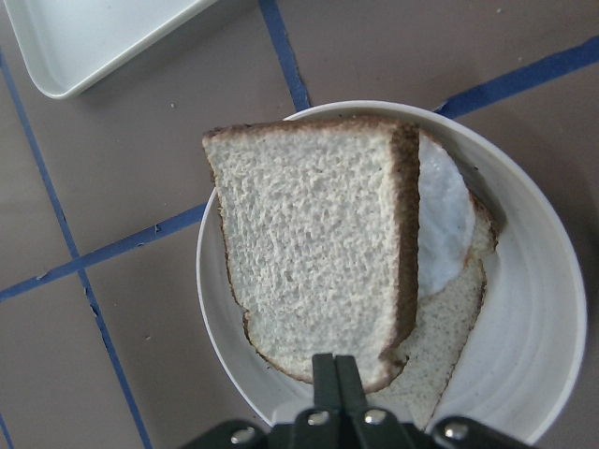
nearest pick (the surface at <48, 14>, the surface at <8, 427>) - The surface at <48, 14>.
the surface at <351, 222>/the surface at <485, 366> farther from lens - The surface at <485, 366>.
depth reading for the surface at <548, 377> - 19.0 cm.
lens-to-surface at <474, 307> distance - 20.2 cm.
